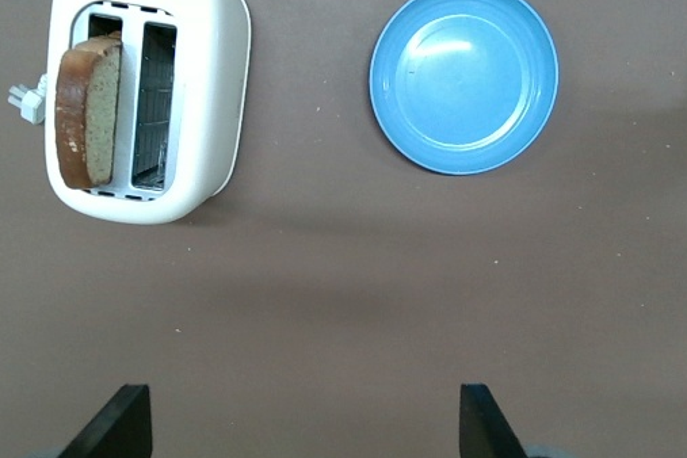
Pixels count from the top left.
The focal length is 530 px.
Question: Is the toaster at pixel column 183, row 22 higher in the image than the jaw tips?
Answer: yes

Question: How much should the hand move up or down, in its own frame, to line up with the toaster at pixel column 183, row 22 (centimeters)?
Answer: up: 17.3 cm

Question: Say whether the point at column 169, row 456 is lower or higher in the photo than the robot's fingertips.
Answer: lower

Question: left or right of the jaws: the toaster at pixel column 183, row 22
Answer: left

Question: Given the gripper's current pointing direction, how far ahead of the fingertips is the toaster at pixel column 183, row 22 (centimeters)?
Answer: approx. 24.7 cm

